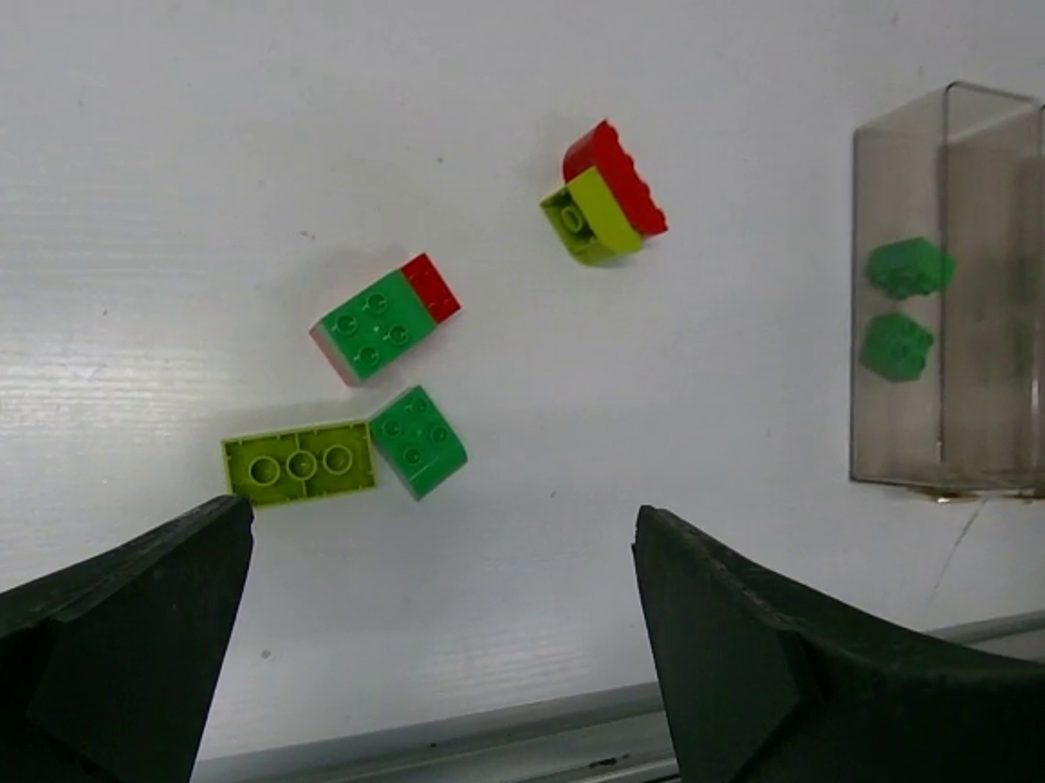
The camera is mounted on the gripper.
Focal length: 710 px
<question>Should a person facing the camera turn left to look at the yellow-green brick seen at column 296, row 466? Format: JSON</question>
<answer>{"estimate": "no"}</answer>
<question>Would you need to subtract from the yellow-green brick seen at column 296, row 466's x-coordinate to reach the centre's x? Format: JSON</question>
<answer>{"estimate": "no"}</answer>
